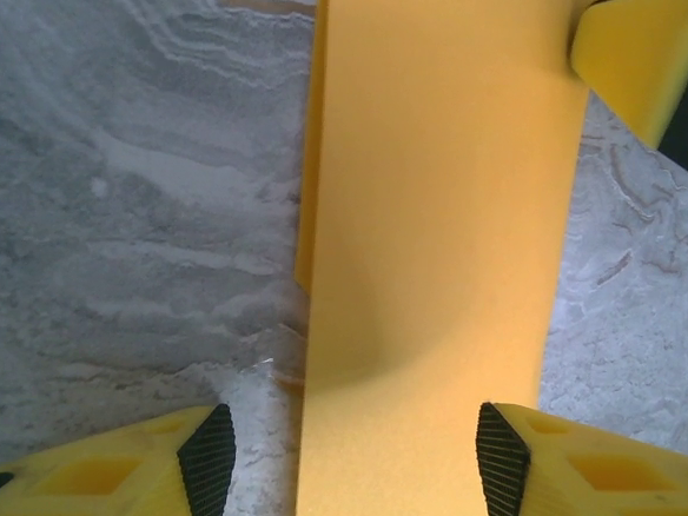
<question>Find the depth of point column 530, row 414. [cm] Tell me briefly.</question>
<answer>Roughly 8.3 centimetres from the viewpoint.</answer>
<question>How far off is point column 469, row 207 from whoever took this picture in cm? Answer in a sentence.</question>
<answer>I'd say 12.0 centimetres.</answer>
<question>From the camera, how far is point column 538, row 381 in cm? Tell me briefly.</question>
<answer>About 16.4 centimetres.</answer>
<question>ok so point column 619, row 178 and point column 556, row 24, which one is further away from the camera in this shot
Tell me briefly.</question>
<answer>Farther: point column 619, row 178</answer>
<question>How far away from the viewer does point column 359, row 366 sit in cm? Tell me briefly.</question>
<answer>11.2 centimetres or so.</answer>
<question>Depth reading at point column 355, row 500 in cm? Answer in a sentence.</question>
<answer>I'd estimate 12.3 centimetres.</answer>
